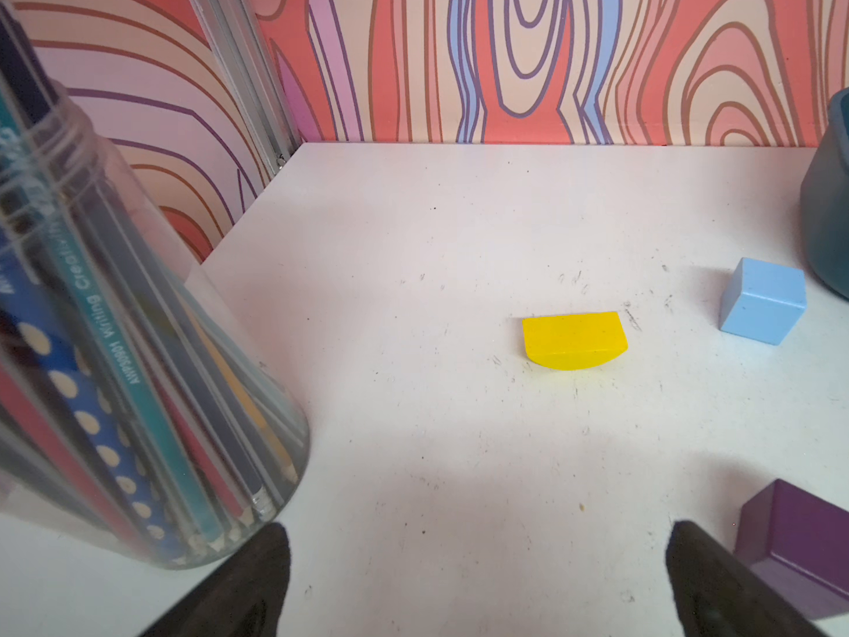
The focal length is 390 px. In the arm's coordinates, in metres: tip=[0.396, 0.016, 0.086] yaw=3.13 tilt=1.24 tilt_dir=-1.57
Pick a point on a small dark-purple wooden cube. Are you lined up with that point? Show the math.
Small dark-purple wooden cube: at (803, 543)
Going straight down, the gripper lands at: (484, 613)
Gap right in the image ≈ 0.109 m
Gap up in the image ≈ 0.012 m
Image right, in the arm's axes = (cos(yaw), sin(yaw)) = (cos(3.13), sin(3.13)) = (-1.000, 0.012)
Image up, in the arm's axes = (-sin(yaw), cos(yaw)) = (-0.012, -1.000)
Move = gap right · image right + gap up · image up = 0.109 · (-1.000, 0.012) + 0.012 · (-0.012, -1.000) = (-0.109, -0.011) m
Goal = tip + move = (0.396, 0.016) + (-0.109, -0.011) = (0.287, 0.005) m
Length of the move = √((-0.109)² + (-0.011)²) = 0.110 m
Lined up (within 0.02 m)? 0.110 ≥ 0.02, so no
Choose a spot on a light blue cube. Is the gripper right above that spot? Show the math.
Light blue cube: at (764, 295)
Going straight down, the gripper lands at: (484, 613)
Gap right in the image ≈ 0.147 m
Gap up in the image ≈ 0.120 m
Image right, in the arm's axes = (cos(yaw), sin(yaw)) = (cos(3.13), sin(3.13)) = (-1.000, 0.012)
Image up, in the arm's axes = (-sin(yaw), cos(yaw)) = (-0.012, -1.000)
Move = gap right · image right + gap up · image up = 0.147 · (-1.000, 0.012) + 0.120 · (-0.012, -1.000) = (-0.148, -0.118) m
Goal = tip + move = (0.396, 0.016) + (-0.148, -0.118) = (0.248, -0.102) m
Length of the move = √((-0.148)² + (-0.118)²) = 0.189 m
Lined up (within 0.02 m)? 0.189 ≥ 0.02, so no
